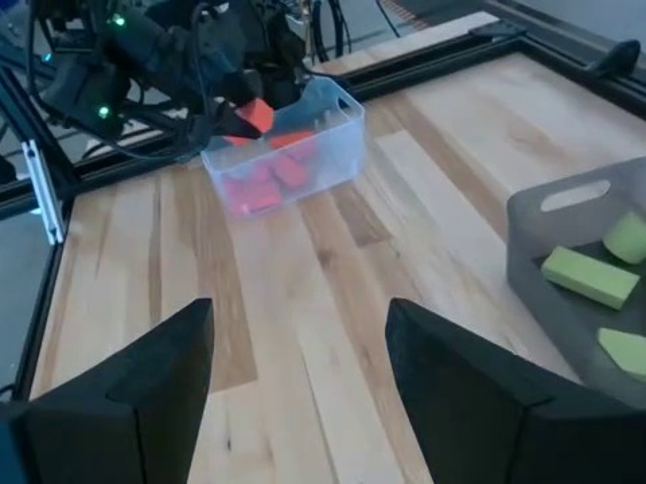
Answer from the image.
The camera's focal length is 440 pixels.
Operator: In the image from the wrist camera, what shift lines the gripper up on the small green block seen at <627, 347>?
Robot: 23.9 centimetres right and 11.3 centimetres down
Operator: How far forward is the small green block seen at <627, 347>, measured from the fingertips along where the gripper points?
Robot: 15.4 centimetres
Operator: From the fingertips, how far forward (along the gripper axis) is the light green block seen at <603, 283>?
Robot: 21.8 centimetres
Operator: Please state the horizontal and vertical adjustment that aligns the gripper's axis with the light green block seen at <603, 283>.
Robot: 26.4 centimetres right and 9.5 centimetres down
